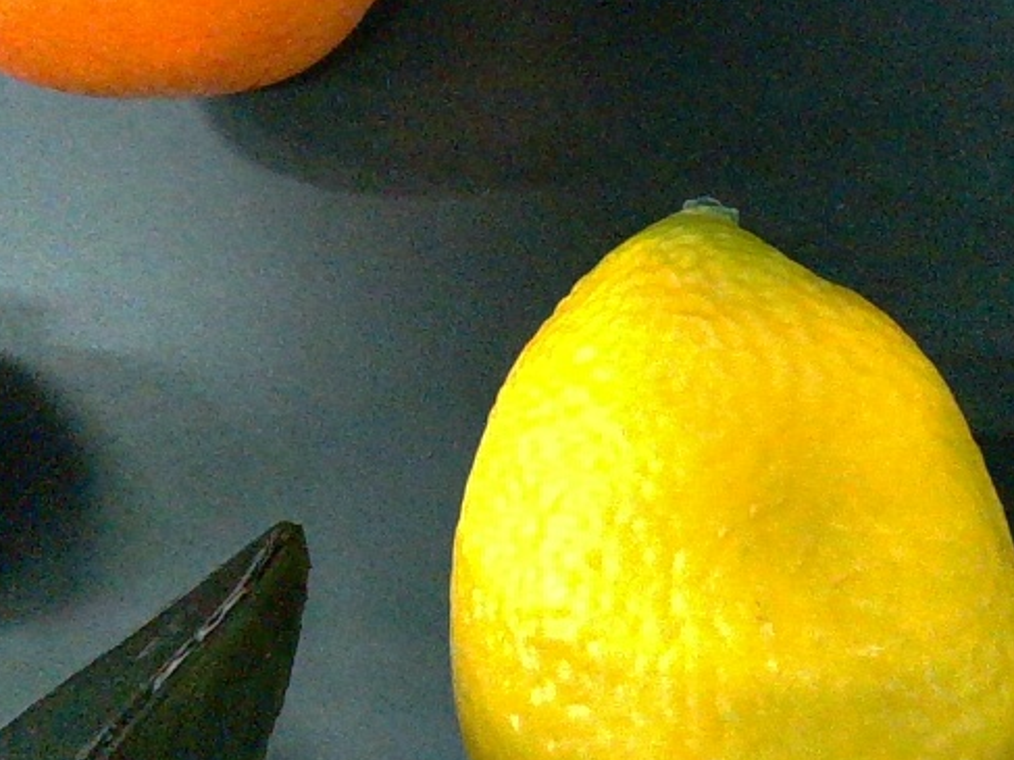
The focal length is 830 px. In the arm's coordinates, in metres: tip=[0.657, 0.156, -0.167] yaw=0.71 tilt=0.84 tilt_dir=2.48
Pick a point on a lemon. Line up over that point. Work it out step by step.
Lemon: at (746, 550)
Where the gripper would land: (654, 555)
Gap right in the image ≈ 0.011 m
Gap up in the image ≈ -0.002 m
Image right, in the arm's axes = (cos(yaw), sin(yaw)) = (cos(0.71), sin(0.71)) = (0.758, 0.652)
Image up, in the arm's axes = (-sin(yaw), cos(yaw)) = (-0.652, 0.758)
Move = gap right · image right + gap up · image up = 0.011 · (0.758, 0.652) + (-0.002) · (-0.652, 0.758) = (0.010, 0.006) m
New position = tip + move = (0.657, 0.156) + (0.010, 0.006) = (0.667, 0.162) m
Distance to move = √(0.010² + 0.006²) = 0.012 m
Lined up before moving (within 0.02 m)? 0.012 < 0.02, so yes
